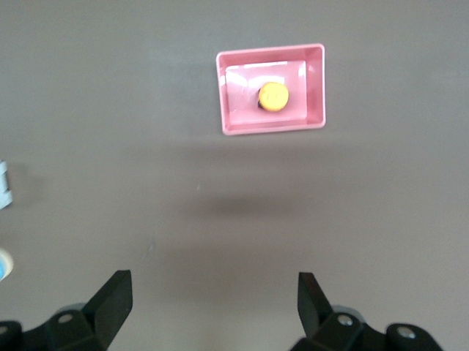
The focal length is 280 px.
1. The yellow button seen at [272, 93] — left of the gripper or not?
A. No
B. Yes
A
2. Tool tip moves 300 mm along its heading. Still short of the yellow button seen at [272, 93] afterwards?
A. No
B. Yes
A
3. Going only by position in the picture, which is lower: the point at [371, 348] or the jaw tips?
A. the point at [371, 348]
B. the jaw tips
A
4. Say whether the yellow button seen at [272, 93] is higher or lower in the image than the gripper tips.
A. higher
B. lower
A
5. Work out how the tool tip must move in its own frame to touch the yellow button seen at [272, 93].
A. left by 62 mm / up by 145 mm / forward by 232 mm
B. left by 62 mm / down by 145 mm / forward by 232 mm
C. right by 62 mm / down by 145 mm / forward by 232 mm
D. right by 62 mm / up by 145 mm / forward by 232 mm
D
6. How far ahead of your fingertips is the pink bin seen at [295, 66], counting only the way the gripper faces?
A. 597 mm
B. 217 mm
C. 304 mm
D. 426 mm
C
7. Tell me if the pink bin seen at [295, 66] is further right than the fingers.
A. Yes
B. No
A
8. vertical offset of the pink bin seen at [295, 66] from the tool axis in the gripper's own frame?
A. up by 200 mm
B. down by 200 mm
A
